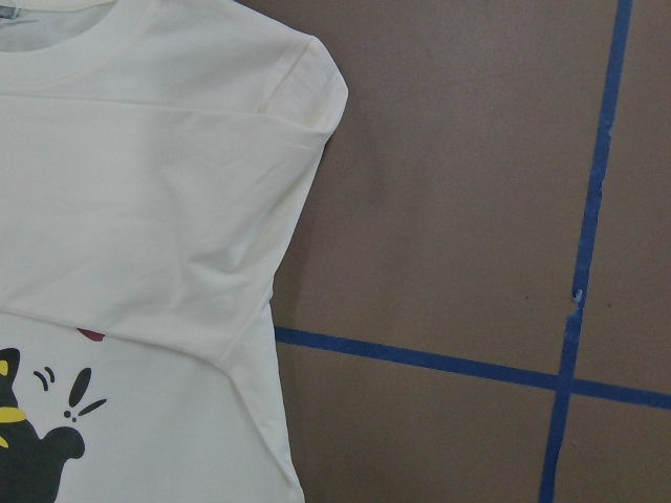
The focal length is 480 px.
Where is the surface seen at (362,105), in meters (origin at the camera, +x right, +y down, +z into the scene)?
(0.017, -0.098, 0.329)

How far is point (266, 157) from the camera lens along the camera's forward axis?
12.84 inches

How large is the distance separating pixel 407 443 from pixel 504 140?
0.697ft

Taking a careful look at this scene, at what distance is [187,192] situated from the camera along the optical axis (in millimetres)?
324

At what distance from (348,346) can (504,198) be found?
0.473 ft

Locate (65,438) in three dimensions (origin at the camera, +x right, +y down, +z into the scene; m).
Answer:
(-0.176, 0.122, 0.313)

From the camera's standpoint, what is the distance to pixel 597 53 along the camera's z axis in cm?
33.0

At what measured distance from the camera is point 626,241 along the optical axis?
32.5 cm

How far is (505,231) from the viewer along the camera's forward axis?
32.5cm

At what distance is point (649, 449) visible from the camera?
0.320 m

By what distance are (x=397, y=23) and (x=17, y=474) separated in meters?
0.390

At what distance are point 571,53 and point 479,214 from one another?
0.419 ft

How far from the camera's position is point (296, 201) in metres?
0.325

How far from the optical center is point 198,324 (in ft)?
1.041

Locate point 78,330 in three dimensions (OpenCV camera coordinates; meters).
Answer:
(-0.168, 0.053, 0.315)

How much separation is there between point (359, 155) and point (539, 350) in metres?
0.177

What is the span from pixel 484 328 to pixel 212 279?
18.4 centimetres

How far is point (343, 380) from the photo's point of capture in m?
0.321
